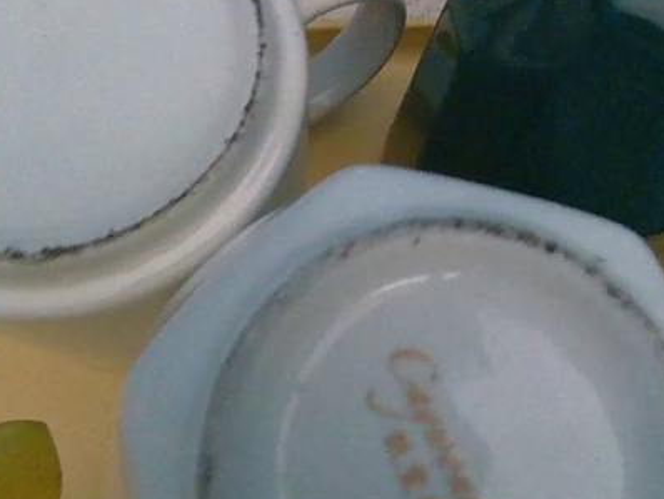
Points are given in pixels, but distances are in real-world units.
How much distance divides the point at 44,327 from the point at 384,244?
0.061 m

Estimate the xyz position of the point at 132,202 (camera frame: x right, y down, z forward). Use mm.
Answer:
(-28, -7, 93)

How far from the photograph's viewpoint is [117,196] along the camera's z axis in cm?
9.3

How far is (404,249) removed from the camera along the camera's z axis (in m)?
0.062

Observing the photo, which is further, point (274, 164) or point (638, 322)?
point (274, 164)

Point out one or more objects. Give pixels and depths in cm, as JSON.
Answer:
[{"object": "dark green mug", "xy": [604, 90], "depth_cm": 8.5}, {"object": "round white mug", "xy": [47, 72], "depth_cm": 9.8}, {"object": "faceted mug", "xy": [454, 439], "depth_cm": 5.8}]

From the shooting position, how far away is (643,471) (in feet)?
0.190

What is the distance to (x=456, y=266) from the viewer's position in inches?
2.43

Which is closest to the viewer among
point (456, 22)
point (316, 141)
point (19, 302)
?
point (19, 302)

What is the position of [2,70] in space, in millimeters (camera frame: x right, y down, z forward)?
(-49, -27, 97)

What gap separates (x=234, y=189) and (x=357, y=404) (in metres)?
0.046

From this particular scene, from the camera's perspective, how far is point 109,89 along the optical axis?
97 millimetres

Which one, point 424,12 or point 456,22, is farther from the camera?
point 424,12

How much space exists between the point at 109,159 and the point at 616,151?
7.3 cm

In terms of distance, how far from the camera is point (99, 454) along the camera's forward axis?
159 mm

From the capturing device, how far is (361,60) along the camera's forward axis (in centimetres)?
16.0

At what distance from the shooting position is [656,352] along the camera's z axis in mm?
61

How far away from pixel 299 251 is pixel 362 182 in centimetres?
1.0
